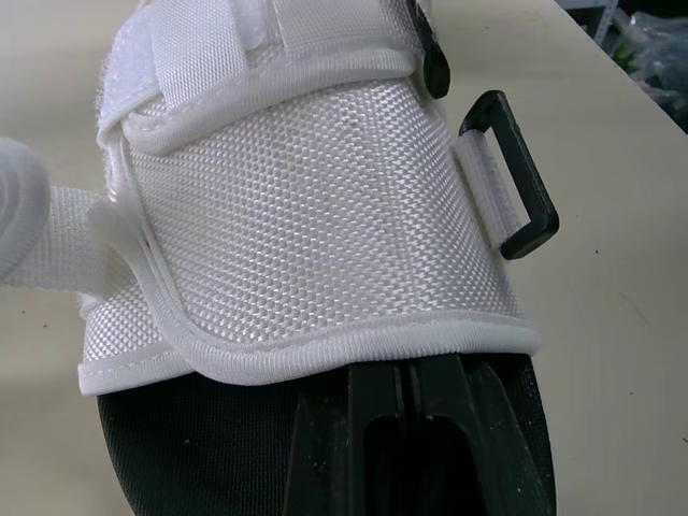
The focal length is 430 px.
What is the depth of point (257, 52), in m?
0.09
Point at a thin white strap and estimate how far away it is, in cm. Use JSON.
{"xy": [471, 149], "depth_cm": 9.9}
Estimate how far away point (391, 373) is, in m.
0.07
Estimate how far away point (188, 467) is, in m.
0.09
